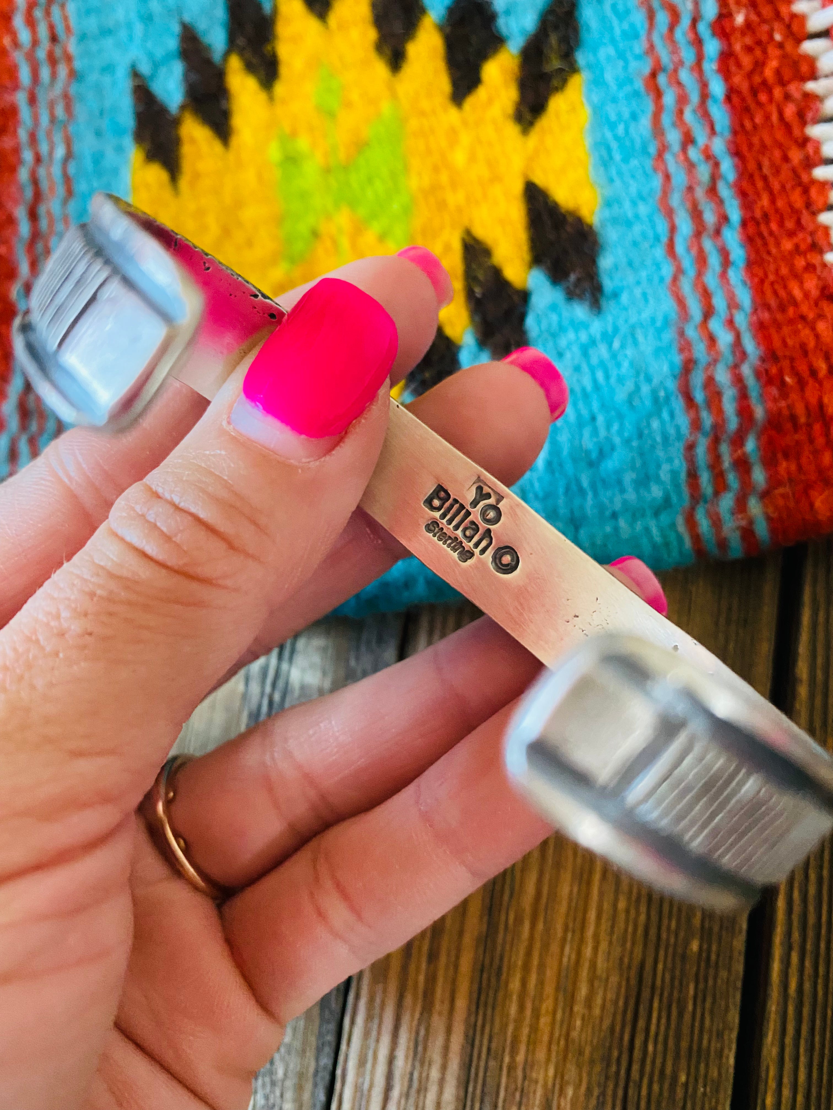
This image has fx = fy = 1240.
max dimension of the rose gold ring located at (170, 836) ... 1.8 centimetres
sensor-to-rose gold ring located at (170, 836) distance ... 16.1 centimetres
